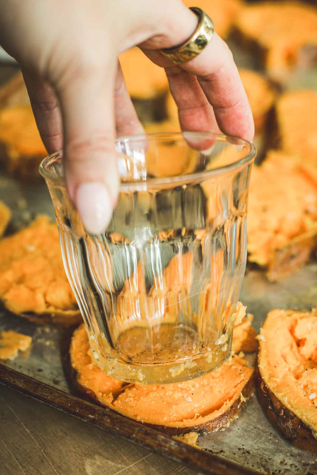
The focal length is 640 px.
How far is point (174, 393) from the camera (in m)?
0.254
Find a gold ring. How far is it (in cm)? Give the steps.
Pixel: (193, 40)
Edge pixels: (174, 62), (210, 18)
Span in pixels = sqrt((210 - 174)^2 + (62 - 18)^2) = 57 px
Real span ≈ 2.3 cm
Depth = focal length * real span / span in pixels = 640 * 2.3 / 57 = 25.8 cm
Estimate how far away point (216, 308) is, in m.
0.257
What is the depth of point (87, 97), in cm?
19.8
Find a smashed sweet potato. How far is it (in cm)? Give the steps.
Pixel: (167, 399)
Edge pixels: (75, 379), (242, 404)
Span in pixels = sqrt((242 - 75)^2 + (404 - 379)^2) = 169 px
Real span ≈ 6.8 cm
Depth = focal length * real span / span in pixels = 640 * 6.8 / 169 = 25.8 cm
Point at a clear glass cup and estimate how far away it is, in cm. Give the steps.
Pixel: (161, 255)
Edge pixels: (140, 383), (180, 134)
Span in pixels = sqrt((180 - 140)^2 + (383 - 134)^2) = 252 px
Real span ≈ 10.0 cm
Depth = focal length * real span / span in pixels = 640 * 10.0 / 252 = 25.4 cm
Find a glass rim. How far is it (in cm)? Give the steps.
Pixel: (164, 180)
Edge pixels: (39, 170), (255, 153)
Span in pixels = sqrt((255 - 39)^2 + (170 - 153)^2) = 217 px
Real span ≈ 7.6 cm
Depth = focal length * real span / span in pixels = 640 * 7.6 / 217 = 22.4 cm
